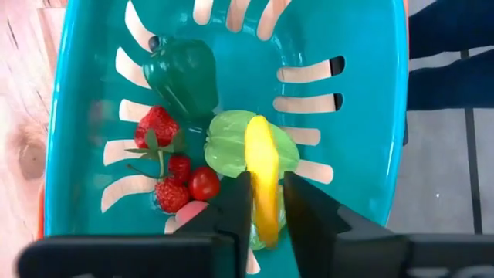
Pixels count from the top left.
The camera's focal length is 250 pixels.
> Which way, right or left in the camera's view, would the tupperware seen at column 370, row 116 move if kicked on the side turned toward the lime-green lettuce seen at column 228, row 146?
right
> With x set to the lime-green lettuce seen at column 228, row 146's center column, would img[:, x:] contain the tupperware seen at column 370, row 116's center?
yes
